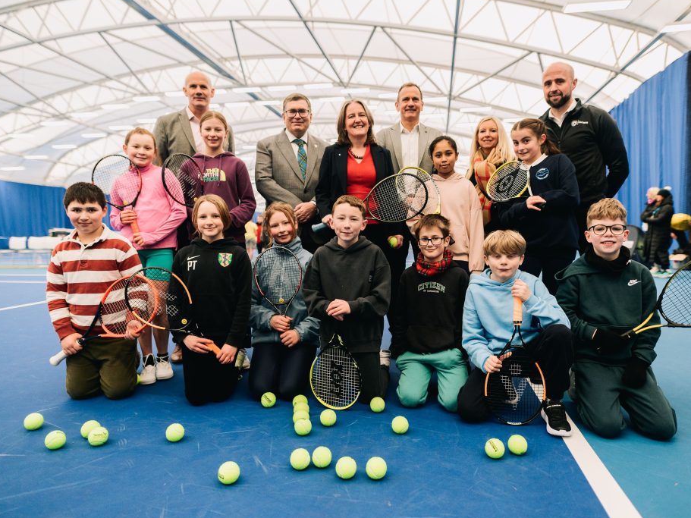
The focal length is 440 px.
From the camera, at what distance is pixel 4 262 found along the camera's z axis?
1875 cm

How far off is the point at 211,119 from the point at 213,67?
1492cm

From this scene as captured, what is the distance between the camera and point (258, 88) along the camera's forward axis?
17.5 metres

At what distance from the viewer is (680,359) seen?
3.83 metres

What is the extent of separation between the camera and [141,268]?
12.0ft

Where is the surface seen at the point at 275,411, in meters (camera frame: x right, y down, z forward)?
(-0.47, 1.03, 3.02)

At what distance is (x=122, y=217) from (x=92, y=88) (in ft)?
71.5

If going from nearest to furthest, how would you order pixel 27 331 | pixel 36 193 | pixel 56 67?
1. pixel 27 331
2. pixel 56 67
3. pixel 36 193

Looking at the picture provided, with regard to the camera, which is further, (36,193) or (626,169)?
(36,193)

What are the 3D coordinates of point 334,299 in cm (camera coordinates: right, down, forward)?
(-7, 30, 326)

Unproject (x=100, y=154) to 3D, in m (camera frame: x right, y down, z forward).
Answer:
(-16.52, -7.11, 30.75)

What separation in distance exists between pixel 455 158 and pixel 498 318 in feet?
4.31

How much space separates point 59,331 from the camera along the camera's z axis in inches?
132

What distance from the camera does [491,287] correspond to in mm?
2968

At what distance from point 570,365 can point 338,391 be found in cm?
151

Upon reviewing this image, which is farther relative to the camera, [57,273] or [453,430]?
[57,273]

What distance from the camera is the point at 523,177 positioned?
331 cm

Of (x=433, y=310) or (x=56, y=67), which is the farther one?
(x=56, y=67)

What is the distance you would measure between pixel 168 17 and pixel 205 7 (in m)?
1.67

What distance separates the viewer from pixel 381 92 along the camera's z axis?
2125cm

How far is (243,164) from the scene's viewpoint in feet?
13.1

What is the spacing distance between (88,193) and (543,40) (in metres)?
15.3

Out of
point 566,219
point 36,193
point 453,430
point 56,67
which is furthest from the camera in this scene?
point 36,193
